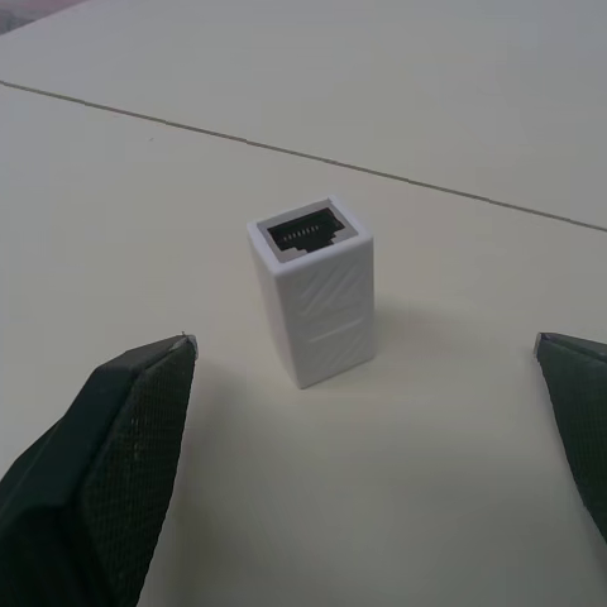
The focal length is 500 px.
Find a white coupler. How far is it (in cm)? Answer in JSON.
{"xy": [312, 301], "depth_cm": 9.1}
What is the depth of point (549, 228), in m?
0.137
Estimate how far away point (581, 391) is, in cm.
8.3
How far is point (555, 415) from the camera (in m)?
0.088
